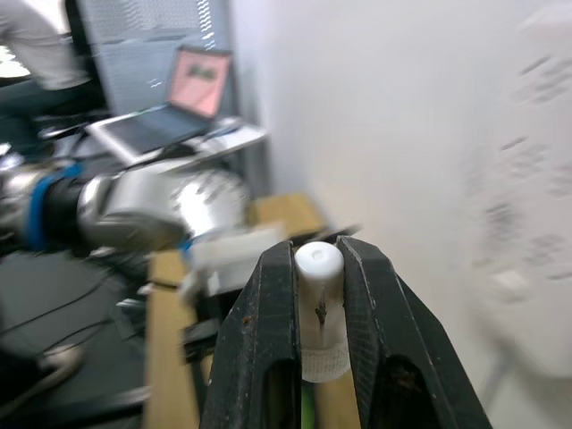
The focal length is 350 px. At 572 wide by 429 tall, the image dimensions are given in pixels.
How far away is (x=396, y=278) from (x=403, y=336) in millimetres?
15

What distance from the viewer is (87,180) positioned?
0.947ft

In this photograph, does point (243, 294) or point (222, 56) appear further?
point (222, 56)

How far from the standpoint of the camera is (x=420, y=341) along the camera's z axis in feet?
0.21

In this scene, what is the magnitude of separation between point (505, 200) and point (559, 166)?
0.04m

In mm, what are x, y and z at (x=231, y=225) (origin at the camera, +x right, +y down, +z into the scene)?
(-41, 6, 261)

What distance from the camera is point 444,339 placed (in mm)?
64

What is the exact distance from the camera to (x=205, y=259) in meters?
0.20

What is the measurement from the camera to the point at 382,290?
0.237ft

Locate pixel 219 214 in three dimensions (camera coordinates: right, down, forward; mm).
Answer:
(-51, -2, 269)

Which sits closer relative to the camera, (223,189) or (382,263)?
(382,263)

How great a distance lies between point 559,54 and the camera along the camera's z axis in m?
0.19

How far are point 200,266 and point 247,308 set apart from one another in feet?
0.44

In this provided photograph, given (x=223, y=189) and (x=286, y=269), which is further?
(x=223, y=189)

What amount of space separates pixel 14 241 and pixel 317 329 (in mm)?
292

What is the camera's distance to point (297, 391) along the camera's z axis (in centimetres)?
6.1

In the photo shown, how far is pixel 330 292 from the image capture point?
91 mm

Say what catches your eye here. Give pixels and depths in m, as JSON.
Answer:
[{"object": "small white cap", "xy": [319, 267], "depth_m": 0.089}]
